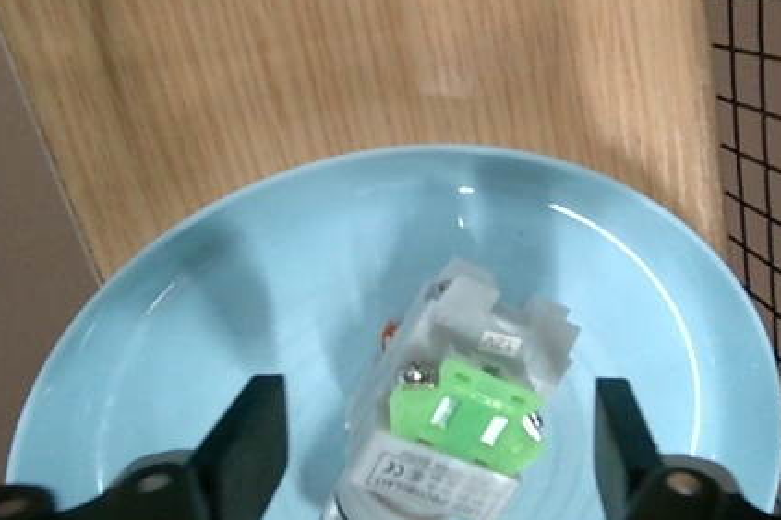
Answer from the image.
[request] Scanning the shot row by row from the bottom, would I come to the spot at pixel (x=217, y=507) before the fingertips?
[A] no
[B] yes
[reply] B
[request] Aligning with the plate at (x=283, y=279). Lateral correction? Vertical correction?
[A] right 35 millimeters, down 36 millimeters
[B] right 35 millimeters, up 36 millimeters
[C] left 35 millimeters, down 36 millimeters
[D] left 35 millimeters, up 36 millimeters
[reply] D
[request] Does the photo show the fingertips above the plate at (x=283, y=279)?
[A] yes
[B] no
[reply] B
